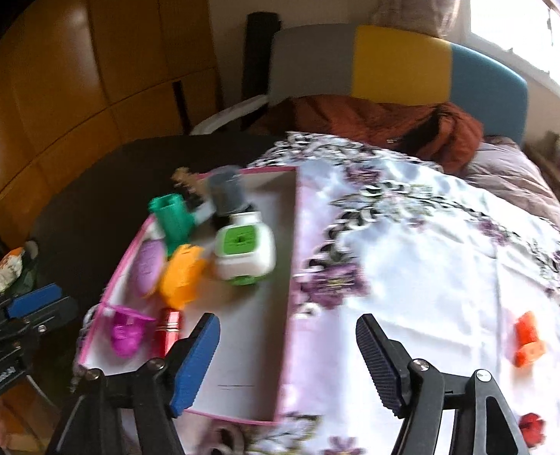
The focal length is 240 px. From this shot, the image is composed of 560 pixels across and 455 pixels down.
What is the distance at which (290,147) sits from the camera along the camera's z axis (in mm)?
429

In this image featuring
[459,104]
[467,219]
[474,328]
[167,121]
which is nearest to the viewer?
[474,328]

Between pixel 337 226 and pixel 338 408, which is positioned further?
pixel 337 226

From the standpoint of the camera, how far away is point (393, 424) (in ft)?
0.363

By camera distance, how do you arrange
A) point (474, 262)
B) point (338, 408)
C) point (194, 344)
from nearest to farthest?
point (194, 344) → point (338, 408) → point (474, 262)

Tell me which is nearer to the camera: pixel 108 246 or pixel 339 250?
pixel 339 250

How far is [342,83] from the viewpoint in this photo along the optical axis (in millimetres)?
778

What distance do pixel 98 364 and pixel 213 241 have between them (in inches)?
7.37

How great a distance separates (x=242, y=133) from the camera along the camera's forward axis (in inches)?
20.76

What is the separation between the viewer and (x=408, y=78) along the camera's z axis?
25.42 inches

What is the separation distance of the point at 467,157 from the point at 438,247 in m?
0.443

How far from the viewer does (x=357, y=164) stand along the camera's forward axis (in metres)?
0.380

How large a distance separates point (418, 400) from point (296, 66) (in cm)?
106.6

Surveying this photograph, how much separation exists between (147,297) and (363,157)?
0.397 meters

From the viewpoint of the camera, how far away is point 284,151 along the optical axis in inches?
16.56

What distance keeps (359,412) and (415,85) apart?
945 millimetres

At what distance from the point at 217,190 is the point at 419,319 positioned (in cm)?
23.7

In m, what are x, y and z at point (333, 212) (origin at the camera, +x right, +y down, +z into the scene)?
(0.066, -0.020, 0.291)

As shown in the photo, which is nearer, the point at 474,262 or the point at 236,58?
the point at 474,262

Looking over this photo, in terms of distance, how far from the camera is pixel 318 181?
0.339 metres

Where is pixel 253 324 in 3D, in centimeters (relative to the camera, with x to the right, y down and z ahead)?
(-2.3, 8.0, 18.5)

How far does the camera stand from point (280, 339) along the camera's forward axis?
17.2 centimetres

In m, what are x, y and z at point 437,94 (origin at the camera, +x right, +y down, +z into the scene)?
(0.553, -0.501, 0.618)
